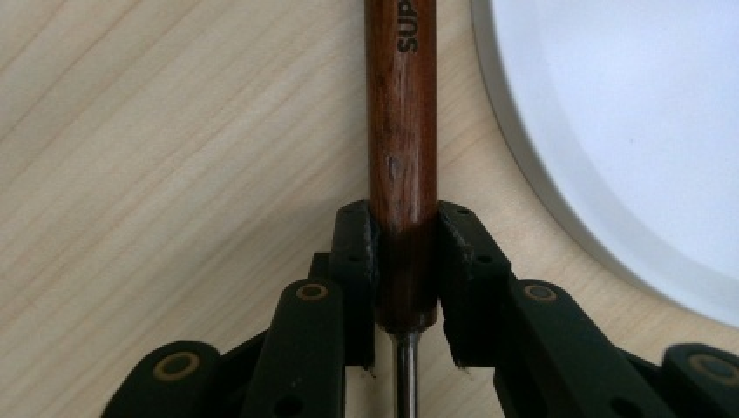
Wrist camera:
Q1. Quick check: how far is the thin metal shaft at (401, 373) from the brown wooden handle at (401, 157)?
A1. Approx. 49 mm.

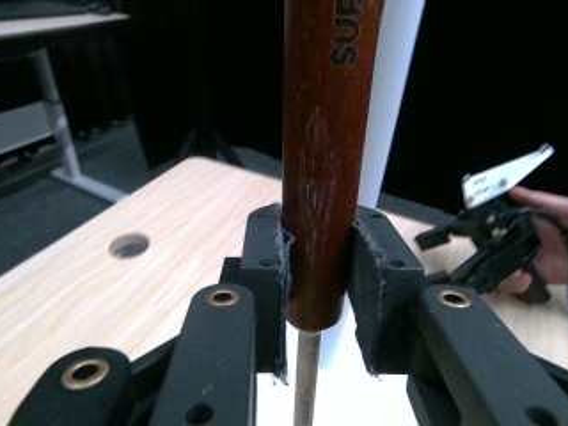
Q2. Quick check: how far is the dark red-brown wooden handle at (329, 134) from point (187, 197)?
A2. Approx. 533 mm.

